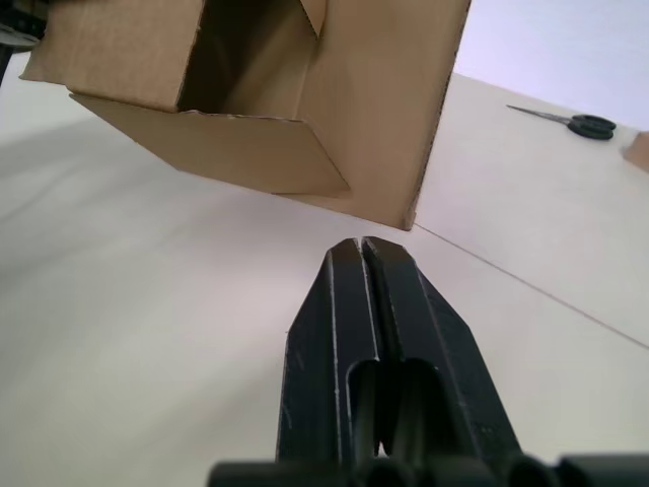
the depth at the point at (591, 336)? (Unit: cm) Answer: 25.3 cm.
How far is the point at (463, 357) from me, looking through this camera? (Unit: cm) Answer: 6.1 cm.
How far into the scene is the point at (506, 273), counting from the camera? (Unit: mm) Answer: 294 mm.
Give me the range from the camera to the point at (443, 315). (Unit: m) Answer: 0.067 m.
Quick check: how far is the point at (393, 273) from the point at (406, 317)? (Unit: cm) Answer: 1.1 cm.
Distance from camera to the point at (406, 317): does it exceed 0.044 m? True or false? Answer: True.
